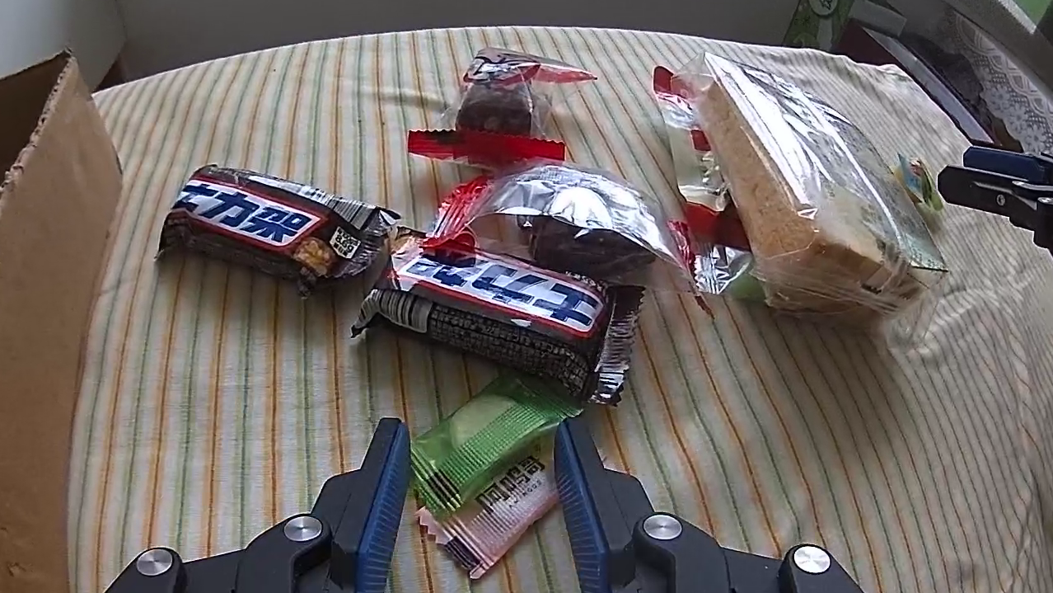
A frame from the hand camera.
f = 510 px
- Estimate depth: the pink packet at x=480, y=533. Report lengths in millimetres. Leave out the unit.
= 114
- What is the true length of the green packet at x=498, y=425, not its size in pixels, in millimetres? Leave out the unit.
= 45
